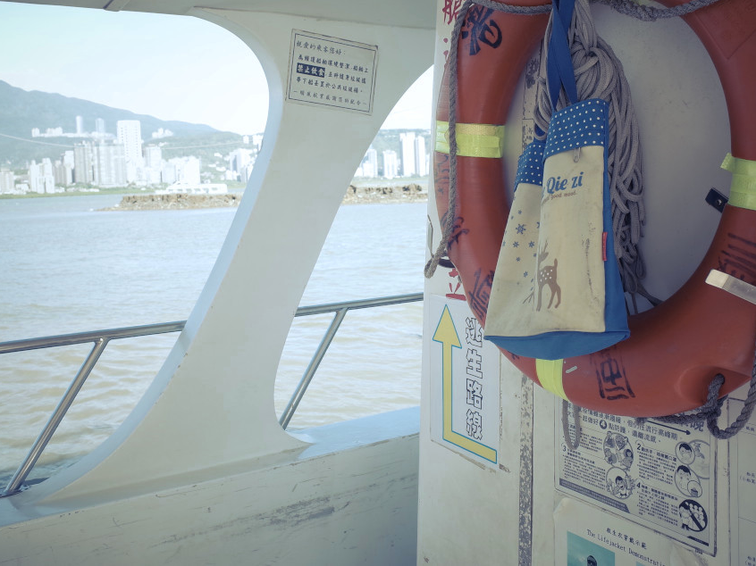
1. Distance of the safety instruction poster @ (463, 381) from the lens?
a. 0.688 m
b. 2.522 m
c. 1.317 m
c.
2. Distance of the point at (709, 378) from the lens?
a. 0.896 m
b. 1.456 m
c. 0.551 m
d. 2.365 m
a.
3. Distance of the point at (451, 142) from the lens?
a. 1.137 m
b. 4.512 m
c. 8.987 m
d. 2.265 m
a.
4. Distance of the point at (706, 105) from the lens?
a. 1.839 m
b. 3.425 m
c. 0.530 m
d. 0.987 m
d.
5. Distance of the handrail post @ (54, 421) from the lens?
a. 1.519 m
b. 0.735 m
a.
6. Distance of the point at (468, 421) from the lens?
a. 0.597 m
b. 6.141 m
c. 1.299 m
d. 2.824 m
c.
